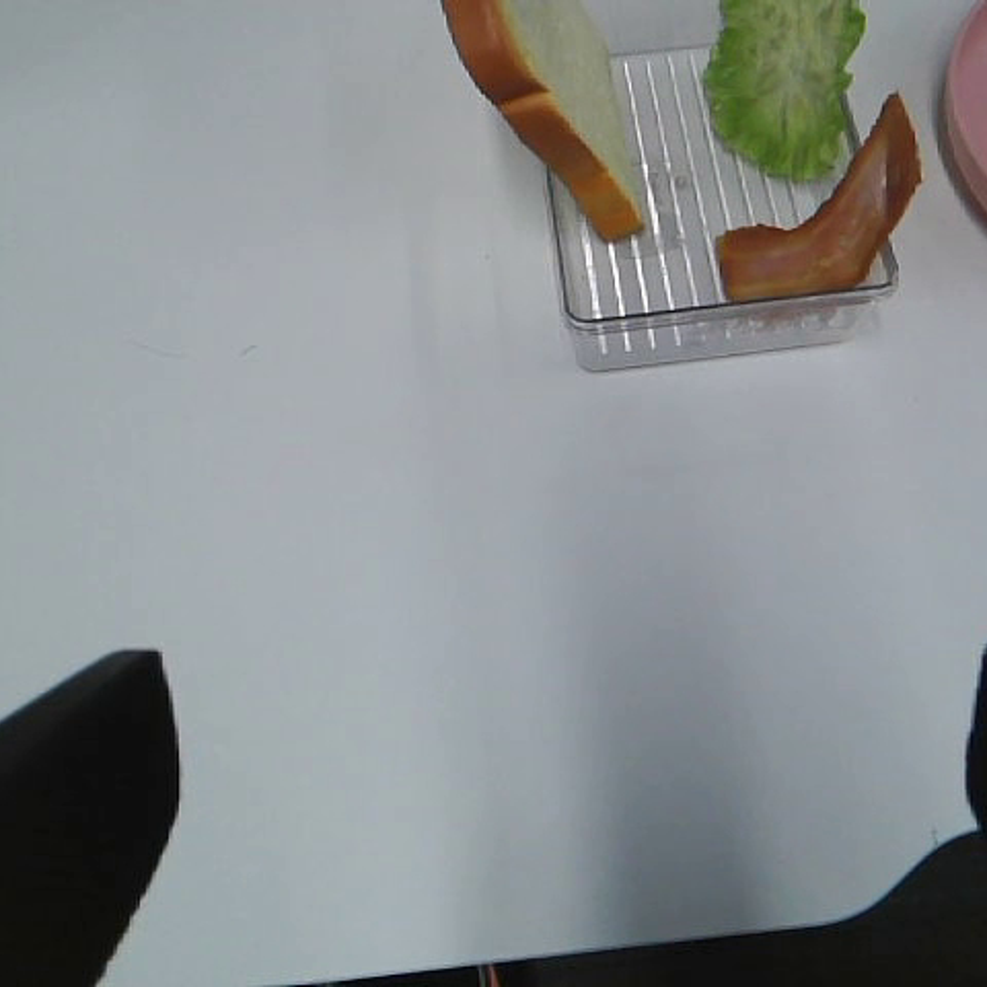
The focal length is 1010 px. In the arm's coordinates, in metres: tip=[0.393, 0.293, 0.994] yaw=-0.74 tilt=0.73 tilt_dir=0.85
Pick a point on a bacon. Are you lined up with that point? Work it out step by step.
Bacon: pixel (825, 256)
Spot straight below the gripper: (566, 802)
Error right in the image ≈ 0.110 m
Error up in the image ≈ 0.225 m
Image right, in the arm's axes = (cos(yaw), sin(yaw)) = (cos(-0.74), sin(-0.74)) = (0.738, -0.674)
Image up, in the arm's axes = (-sin(yaw), cos(yaw)) = (0.674, 0.738)
Move = error right × image right + error up × image up = 0.110 × (0.738, -0.674) + 0.225 × (0.674, 0.738) = (0.233, 0.092) m
Goal = tip + move = (0.393, 0.293) + (0.233, 0.092) = (0.626, 0.385) m
Length of the move = √(0.233² + 0.092²) = 0.251 m
Lined up (within 0.02 m)? 0.251 ≥ 0.02, so no
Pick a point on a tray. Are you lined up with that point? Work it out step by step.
Tray: pixel (628, 327)
Spot straight below the gripper: (566, 802)
Error right in the image ≈ 0.022 m
Error up in the image ≈ 0.173 m
Image right, in the arm's axes = (cos(yaw), sin(yaw)) = (cos(-0.74), sin(-0.74)) = (0.738, -0.674)
Image up, in the arm's axes = (-sin(yaw), cos(yaw)) = (0.674, 0.738)
Move = error right × image right + error up × image up = 0.022 × (0.738, -0.674) + 0.173 × (0.674, 0.738) = (0.133, 0.113) m
Goal = tip + move = (0.393, 0.293) + (0.133, 0.113) = (0.526, 0.406) m
Length of the move = √(0.133² + 0.113²) = 0.175 m
Lined up (within 0.02 m)? 0.175 ≥ 0.02, so no
